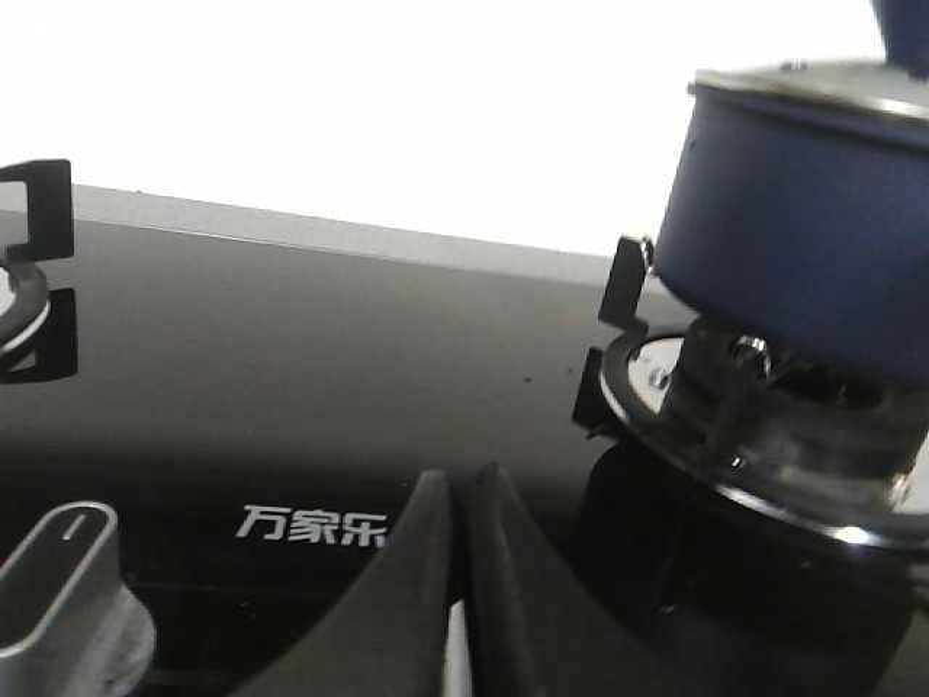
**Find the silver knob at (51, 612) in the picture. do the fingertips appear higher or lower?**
higher

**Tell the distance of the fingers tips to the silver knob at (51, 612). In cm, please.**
7.9 cm

